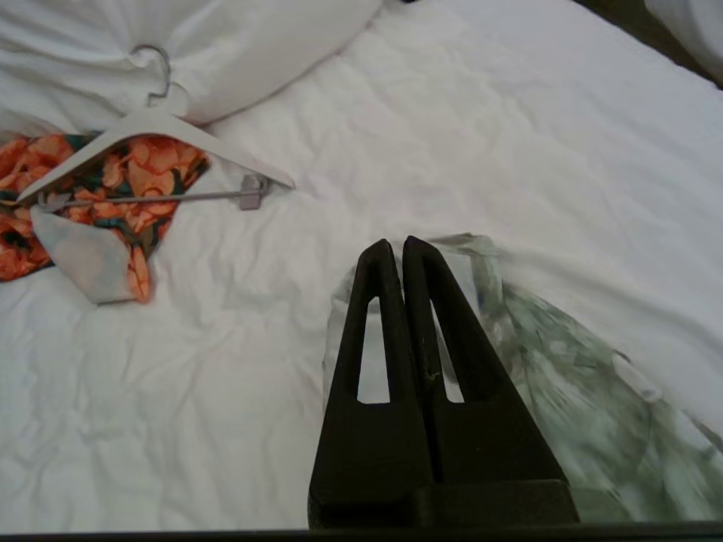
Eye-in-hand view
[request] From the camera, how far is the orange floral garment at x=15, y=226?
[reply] 27.2 in
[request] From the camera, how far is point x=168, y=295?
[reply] 23.9 in
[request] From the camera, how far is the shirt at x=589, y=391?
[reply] 15.3 in
